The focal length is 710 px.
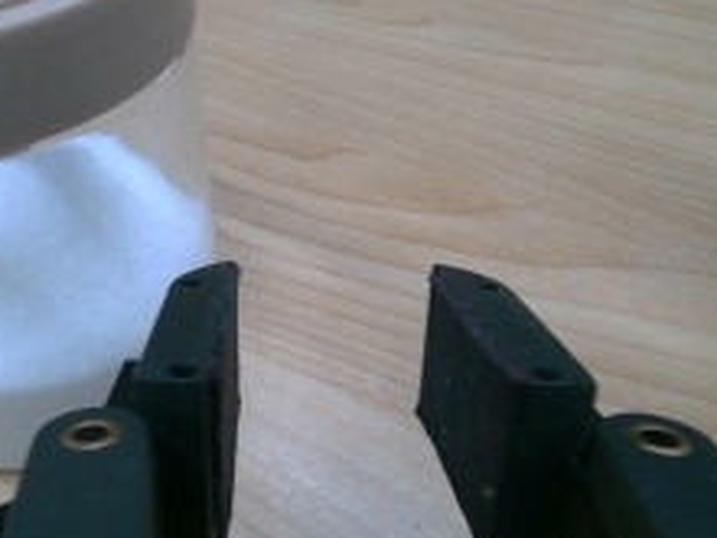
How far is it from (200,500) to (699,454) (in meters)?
0.050

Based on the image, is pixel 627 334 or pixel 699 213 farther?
pixel 699 213

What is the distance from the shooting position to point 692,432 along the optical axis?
0.246ft

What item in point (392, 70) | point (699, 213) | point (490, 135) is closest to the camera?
point (699, 213)

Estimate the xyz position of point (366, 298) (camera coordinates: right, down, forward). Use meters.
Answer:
(0.002, 0.007, 0.179)

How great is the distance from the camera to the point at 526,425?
76 mm

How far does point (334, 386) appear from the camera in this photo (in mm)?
159

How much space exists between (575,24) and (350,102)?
109mm

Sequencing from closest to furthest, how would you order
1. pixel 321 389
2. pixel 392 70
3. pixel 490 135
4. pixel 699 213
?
pixel 321 389 → pixel 699 213 → pixel 490 135 → pixel 392 70

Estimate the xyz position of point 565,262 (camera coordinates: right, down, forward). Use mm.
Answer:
(53, -1, 193)

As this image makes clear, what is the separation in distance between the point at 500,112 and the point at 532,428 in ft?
0.604

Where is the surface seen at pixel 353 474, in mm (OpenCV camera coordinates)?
(-1, 42, 143)

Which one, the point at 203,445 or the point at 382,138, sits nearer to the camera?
the point at 203,445

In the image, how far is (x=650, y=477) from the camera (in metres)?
0.067

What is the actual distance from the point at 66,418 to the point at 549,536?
5.4cm

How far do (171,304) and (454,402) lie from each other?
1.52 inches

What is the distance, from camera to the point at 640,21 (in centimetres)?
30.1

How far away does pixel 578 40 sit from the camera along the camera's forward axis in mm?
285

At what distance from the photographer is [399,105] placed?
0.805 ft

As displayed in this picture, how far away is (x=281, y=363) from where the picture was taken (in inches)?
6.38

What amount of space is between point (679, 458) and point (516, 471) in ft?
0.052

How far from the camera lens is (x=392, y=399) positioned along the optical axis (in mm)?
157
